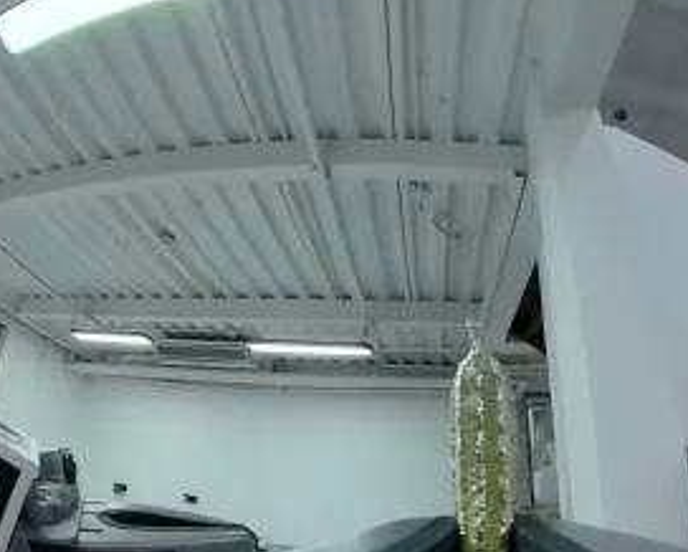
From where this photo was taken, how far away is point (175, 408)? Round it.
5.2 m
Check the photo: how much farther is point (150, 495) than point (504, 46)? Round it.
3.2 m
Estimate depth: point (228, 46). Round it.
1.7 m
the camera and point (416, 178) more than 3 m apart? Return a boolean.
False
